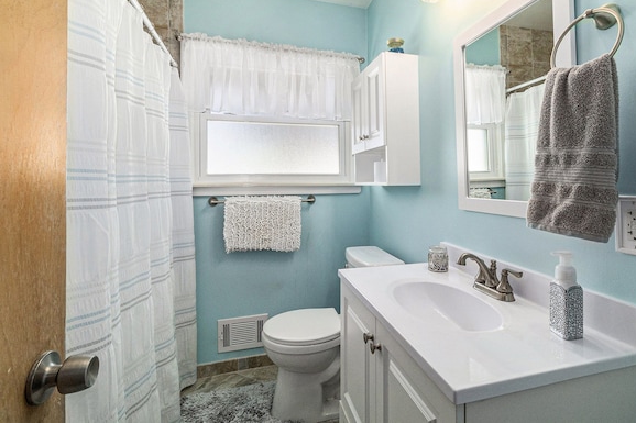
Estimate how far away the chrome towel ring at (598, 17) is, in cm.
77.8
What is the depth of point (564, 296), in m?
0.753
